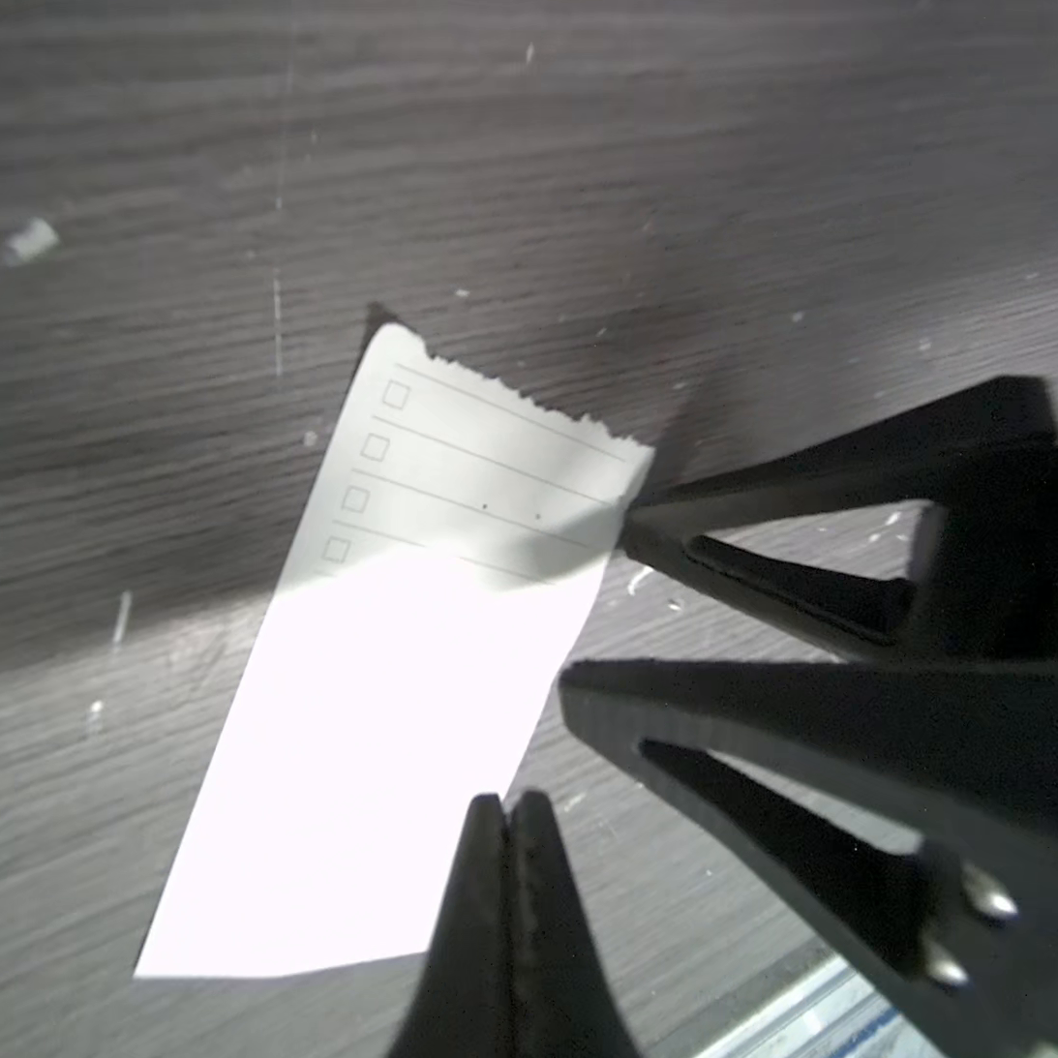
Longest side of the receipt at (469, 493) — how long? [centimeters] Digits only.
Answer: 13.3
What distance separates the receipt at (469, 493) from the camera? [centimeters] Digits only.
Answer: 13.1
